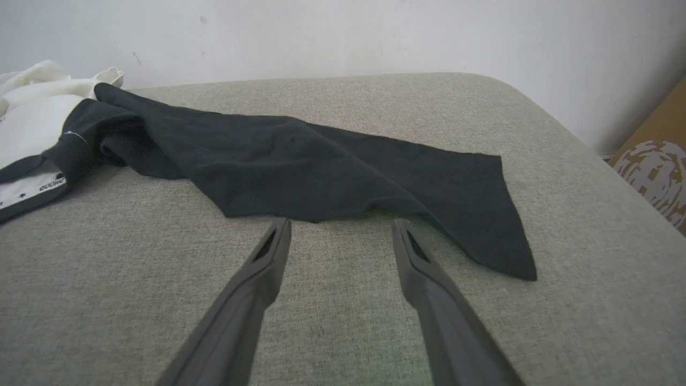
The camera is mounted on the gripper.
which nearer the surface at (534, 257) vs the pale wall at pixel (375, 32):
the surface at (534, 257)
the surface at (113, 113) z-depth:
183 millimetres
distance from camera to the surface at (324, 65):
437 millimetres
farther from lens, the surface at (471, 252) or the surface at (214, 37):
the surface at (214, 37)
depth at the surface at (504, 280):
143 millimetres
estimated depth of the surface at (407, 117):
257 millimetres
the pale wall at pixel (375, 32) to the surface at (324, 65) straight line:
93 millimetres
